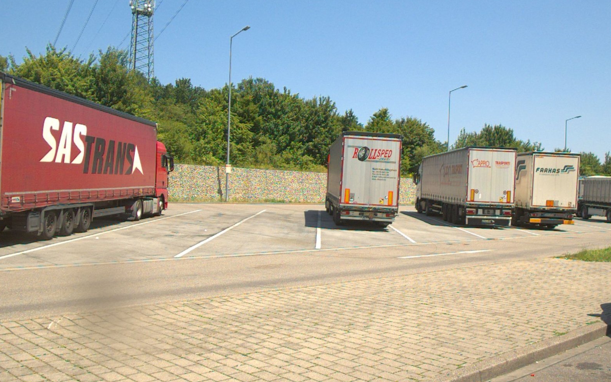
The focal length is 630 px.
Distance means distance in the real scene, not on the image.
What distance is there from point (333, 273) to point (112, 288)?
4.28m

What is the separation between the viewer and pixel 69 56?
44447 millimetres

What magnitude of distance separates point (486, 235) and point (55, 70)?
31907 millimetres

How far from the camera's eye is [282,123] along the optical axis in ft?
189

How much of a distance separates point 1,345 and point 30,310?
2.36 metres

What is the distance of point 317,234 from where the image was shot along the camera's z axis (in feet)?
77.0

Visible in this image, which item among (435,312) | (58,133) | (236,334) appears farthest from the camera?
(58,133)

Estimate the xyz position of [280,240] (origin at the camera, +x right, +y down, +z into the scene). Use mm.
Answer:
(-824, 1567, 20803)

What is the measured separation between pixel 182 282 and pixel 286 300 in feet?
9.95

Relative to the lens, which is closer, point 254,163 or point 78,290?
point 78,290

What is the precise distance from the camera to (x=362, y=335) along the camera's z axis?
21.2 ft

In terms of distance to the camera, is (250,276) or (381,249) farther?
(381,249)

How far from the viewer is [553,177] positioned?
32.6 m

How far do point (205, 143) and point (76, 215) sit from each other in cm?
3227

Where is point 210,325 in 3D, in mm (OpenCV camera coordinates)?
(-1016, 1371, 6718)

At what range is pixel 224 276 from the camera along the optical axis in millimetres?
11614

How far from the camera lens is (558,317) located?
762cm

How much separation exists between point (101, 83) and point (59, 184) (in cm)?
2879

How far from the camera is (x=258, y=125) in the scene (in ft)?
183

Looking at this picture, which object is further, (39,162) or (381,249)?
(381,249)

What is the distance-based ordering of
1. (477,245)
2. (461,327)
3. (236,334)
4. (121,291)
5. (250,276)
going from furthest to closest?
(477,245) > (250,276) > (121,291) > (461,327) > (236,334)

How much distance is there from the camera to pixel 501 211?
105ft

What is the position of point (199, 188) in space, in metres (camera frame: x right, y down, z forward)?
(-7.94, -0.15, 47.24)
